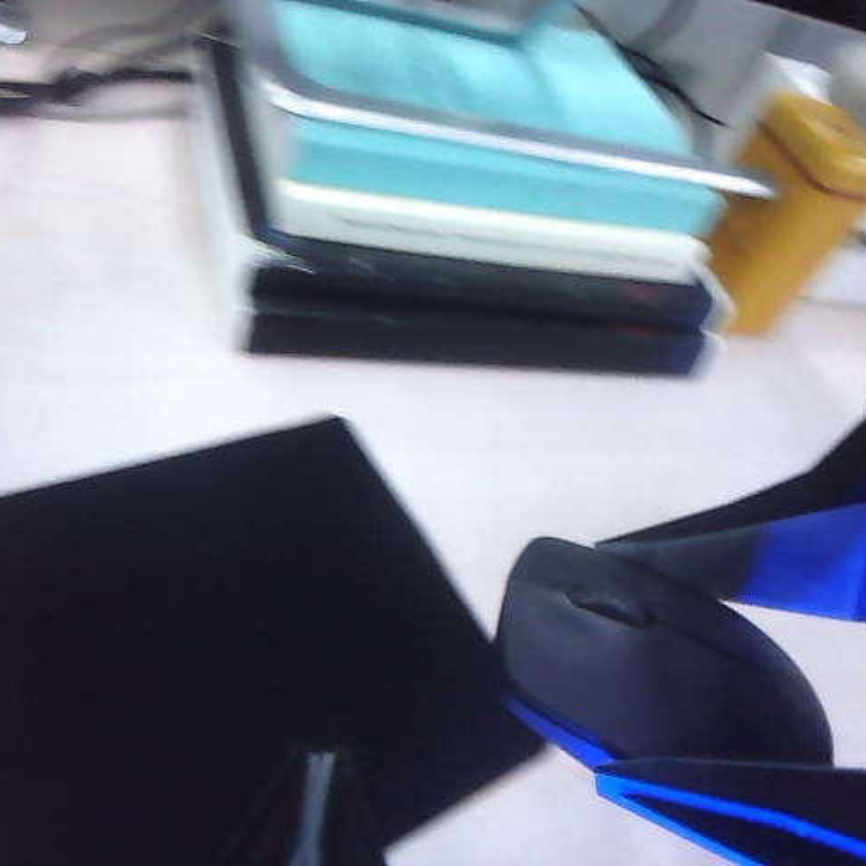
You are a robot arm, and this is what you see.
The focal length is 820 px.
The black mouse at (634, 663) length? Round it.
around 9 cm
